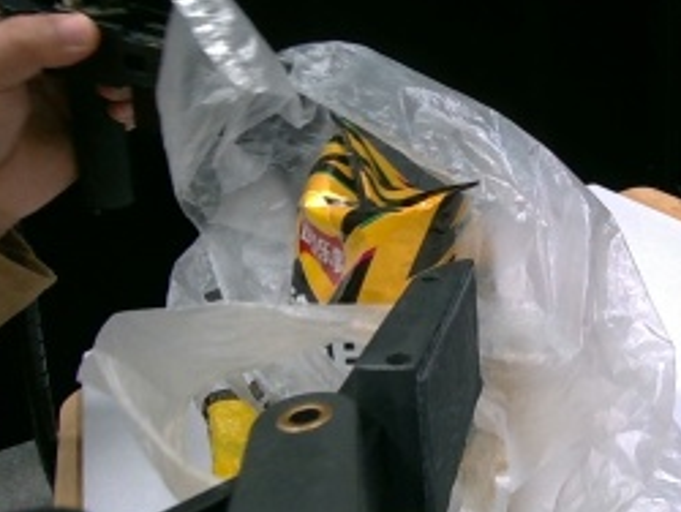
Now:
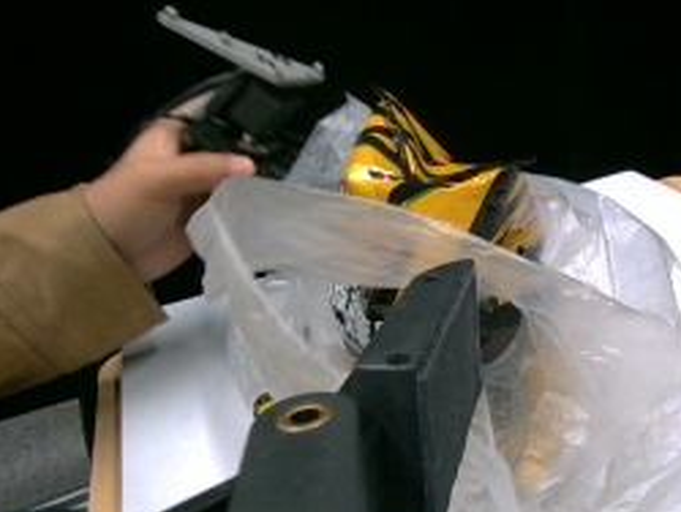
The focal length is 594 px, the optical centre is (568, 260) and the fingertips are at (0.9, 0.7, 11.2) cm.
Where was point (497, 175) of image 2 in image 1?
[442, 199]
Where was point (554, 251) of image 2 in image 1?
[508, 265]
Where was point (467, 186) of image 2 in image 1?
[414, 211]
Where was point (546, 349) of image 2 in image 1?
[504, 360]
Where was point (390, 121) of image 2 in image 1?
[347, 148]
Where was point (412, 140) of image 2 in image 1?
[369, 166]
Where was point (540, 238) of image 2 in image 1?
[491, 254]
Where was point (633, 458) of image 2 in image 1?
[591, 459]
